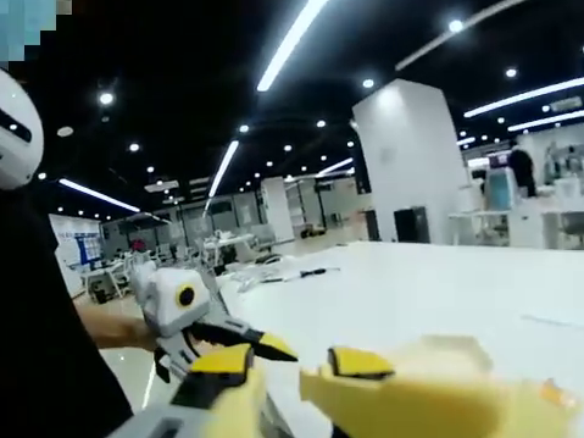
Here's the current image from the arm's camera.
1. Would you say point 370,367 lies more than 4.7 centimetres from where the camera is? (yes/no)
Yes
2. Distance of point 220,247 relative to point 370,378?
539 centimetres
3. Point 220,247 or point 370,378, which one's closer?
Point 370,378
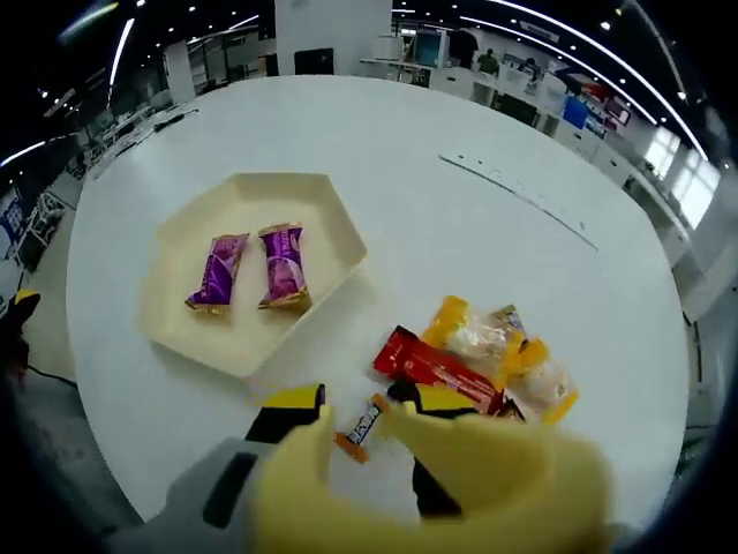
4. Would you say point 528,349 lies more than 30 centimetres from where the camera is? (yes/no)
No
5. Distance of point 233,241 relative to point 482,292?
22 centimetres
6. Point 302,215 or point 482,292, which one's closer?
Point 482,292
